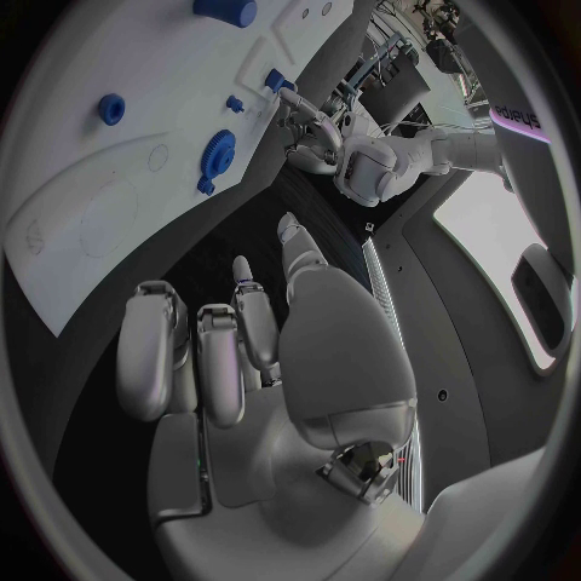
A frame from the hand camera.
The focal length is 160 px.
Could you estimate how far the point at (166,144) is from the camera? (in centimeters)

Roughly 10 cm.

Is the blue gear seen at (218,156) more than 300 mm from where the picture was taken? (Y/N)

N

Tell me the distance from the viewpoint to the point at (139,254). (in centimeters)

Roughly 17 cm from the viewpoint.

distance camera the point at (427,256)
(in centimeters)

170 cm.

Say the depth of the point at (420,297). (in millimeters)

The camera is 1591 mm from the point at (420,297).

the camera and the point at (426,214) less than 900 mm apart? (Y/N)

N

